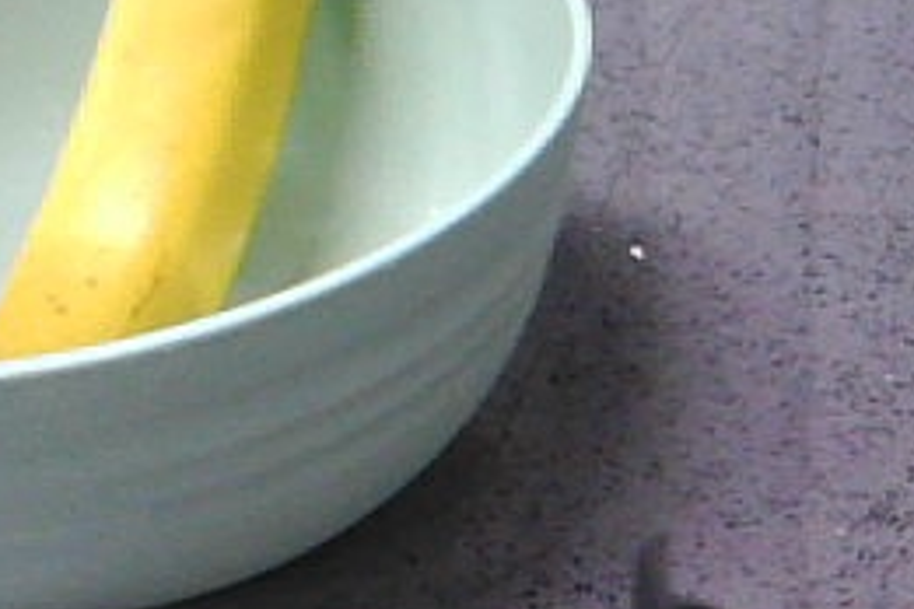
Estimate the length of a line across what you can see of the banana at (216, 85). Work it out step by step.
True span ≈ 4.1 cm
Edge pixels: (99, 41), (285, 111)
Apparent span = √((285 − 99)² + (111 − 41)²) = 199 px
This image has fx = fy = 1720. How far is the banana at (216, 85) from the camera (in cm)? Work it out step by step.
Depth = focal length × true span / apparent span = 1720 × 4.1 / 199 = 35.4 cm
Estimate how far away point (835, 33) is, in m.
0.531
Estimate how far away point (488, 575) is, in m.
0.339
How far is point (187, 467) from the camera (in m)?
0.263
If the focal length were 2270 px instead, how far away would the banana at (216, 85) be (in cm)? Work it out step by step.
Depth = focal length × true span / apparent span = 2270 × 4.1 / 199 = 46.8 cm
